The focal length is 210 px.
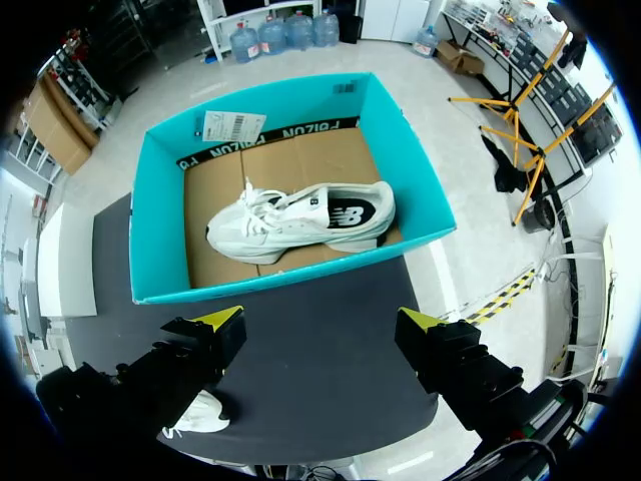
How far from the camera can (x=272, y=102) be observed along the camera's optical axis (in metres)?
0.295

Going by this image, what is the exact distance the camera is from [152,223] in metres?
0.253

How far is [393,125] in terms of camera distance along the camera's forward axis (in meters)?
0.277

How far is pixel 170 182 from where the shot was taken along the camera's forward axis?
32.1 centimetres

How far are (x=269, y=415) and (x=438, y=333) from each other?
389 millimetres

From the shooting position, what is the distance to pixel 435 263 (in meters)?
1.130

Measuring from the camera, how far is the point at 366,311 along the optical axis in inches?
13.03

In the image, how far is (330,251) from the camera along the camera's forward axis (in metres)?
0.345

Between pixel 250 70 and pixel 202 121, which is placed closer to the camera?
pixel 202 121

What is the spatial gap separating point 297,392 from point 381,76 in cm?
223.3

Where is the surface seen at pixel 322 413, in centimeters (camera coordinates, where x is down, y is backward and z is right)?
(31.9, -28.4, 0.0)

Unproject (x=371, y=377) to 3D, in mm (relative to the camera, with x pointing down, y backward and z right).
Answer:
(244, -303, 85)

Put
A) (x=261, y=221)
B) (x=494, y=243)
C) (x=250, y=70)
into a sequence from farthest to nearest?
(x=250, y=70) > (x=494, y=243) > (x=261, y=221)

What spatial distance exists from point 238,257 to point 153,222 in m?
0.156

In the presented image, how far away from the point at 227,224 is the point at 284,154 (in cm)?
18.7

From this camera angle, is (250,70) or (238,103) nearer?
(238,103)

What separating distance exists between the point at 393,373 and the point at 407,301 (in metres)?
0.136

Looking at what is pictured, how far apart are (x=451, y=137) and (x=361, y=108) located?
4.903ft

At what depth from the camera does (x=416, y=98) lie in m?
1.450

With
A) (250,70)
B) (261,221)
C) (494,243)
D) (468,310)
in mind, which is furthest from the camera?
(250,70)

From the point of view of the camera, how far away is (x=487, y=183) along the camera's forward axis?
126.1cm

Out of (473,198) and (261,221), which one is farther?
(473,198)

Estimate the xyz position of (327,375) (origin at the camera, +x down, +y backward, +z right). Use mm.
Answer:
(235, -304, 8)
